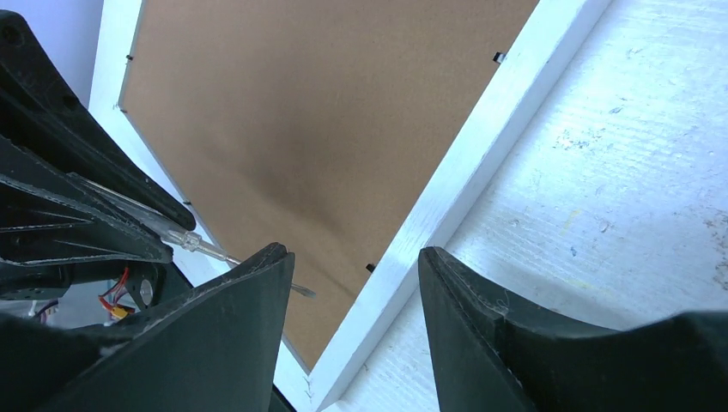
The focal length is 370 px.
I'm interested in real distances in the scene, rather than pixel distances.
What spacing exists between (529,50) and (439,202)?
7.9 centimetres

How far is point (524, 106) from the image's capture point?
0.561 ft

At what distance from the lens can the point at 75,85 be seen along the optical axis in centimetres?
59.7

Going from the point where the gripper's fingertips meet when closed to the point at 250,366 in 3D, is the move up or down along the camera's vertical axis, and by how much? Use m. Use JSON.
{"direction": "down", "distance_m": 0.023}

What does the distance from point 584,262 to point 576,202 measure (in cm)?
2.7

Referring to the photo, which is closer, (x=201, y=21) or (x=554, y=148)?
(x=554, y=148)

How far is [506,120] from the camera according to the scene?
0.547 feet

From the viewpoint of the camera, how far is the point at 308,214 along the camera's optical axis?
0.25 m

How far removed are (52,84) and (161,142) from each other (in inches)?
8.61

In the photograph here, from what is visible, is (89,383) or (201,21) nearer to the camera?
(89,383)

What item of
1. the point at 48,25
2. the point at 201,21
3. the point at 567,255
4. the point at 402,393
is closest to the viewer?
the point at 567,255

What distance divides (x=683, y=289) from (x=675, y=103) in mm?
75

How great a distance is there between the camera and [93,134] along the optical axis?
17.8 centimetres

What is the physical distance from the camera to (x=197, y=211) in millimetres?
341

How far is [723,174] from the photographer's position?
140mm

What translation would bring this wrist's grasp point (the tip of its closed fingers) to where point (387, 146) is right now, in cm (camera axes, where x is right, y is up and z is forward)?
(1.8, 5.2, 6.1)

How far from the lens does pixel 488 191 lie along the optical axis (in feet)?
0.64

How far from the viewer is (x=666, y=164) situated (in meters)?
0.15

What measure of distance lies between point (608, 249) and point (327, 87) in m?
0.18

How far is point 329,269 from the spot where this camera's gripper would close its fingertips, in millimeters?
93

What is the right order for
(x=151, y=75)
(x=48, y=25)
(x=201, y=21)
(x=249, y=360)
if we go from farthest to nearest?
(x=48, y=25)
(x=151, y=75)
(x=201, y=21)
(x=249, y=360)

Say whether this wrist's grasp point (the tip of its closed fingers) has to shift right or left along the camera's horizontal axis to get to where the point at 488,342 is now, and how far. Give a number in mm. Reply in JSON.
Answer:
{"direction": "right", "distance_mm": 28}

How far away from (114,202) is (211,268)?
188mm

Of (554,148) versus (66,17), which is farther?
(66,17)

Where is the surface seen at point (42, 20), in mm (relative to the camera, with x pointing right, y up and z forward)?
(-467, 272, 540)

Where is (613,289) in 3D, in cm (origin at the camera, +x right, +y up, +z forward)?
(11.0, -3.7, 16.1)

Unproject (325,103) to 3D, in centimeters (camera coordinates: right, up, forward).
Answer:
(-2.3, 6.6, 24.1)
